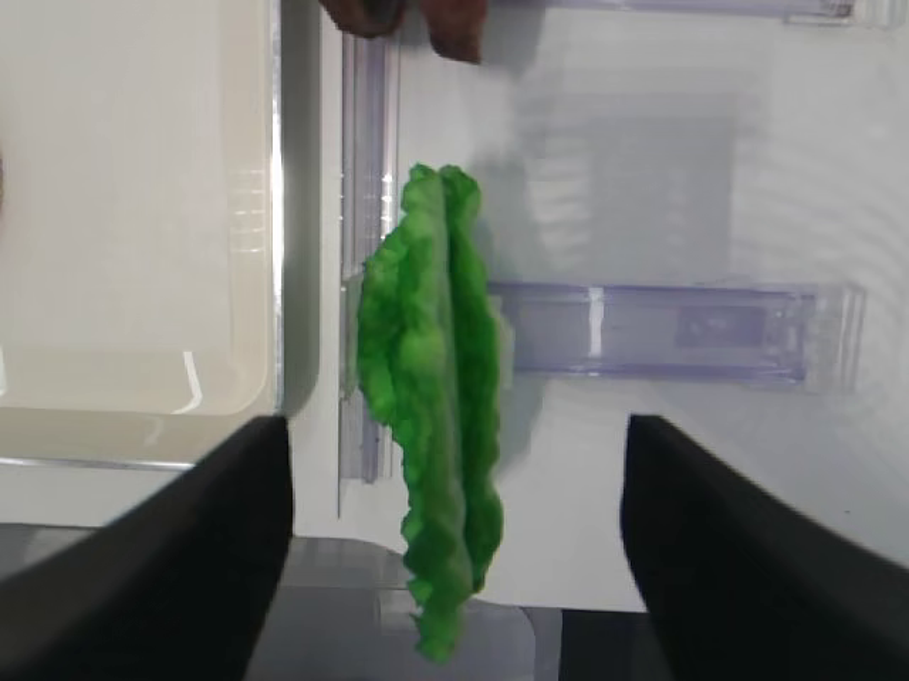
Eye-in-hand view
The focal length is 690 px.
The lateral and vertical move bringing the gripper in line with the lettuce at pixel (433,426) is 4 millimetres left and 4 millimetres up.
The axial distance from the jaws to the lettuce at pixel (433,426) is 5 millimetres.
